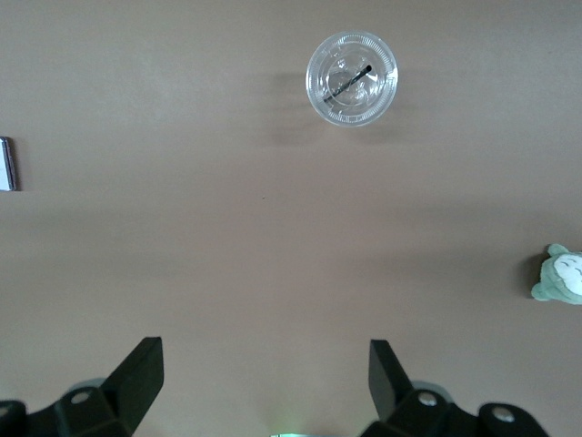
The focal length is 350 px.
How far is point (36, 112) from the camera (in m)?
0.547
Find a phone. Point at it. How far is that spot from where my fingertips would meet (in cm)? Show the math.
Where the fingertips would meet: at (270, 348), depth ≈ 16.4 cm
Phone: at (7, 163), depth ≈ 55.8 cm
Ahead = object depth - fingertip depth = 55.8 - 16.4 = 39.4 cm
Right of the fingertips ≈ -44.6 cm
Down from the fingertips ≈ -15.0 cm
Total distance = sqrt(ahead^2 + right^2 + down^2) = sqrt(39.4^2 + (-44.6)^2 + (-15.0)^2) = 61.4 cm
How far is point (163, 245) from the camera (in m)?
0.593
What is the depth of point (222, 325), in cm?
62.6
